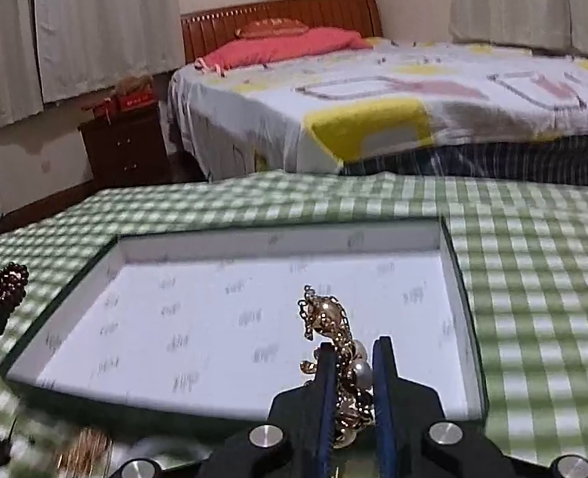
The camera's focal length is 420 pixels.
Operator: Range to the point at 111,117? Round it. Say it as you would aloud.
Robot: Two hundred five centimetres.
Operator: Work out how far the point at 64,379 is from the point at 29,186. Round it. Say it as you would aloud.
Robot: Two hundred sixty centimetres.
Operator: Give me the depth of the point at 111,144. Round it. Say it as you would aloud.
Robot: Two hundred ten centimetres.
